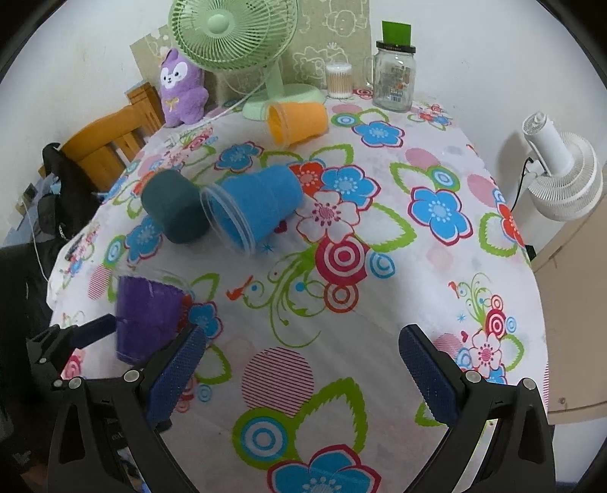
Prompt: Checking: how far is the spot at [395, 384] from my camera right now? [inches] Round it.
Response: 6 in

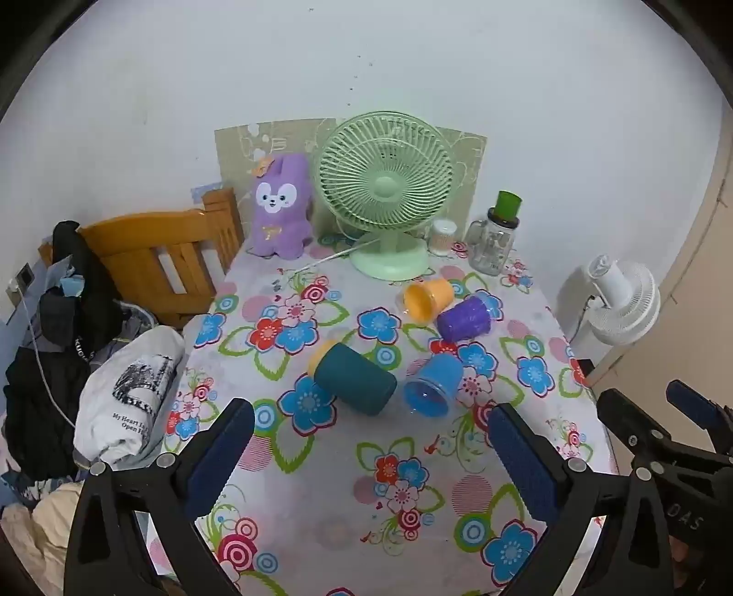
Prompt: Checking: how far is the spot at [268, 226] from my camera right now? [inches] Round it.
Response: 21 in

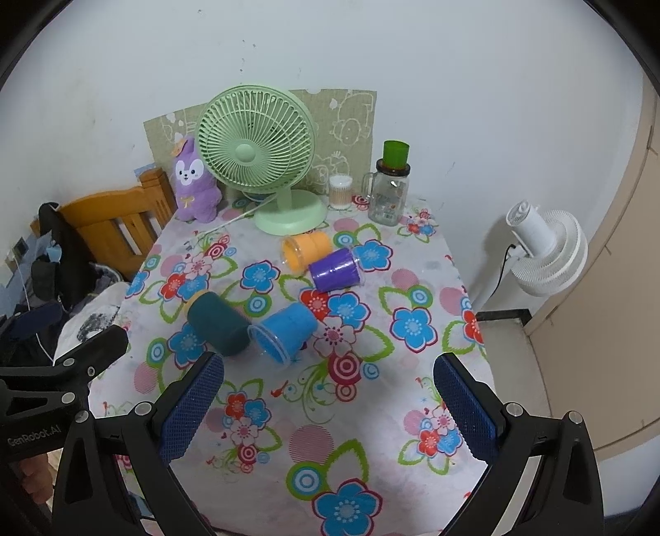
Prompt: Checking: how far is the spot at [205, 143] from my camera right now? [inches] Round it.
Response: 14 in

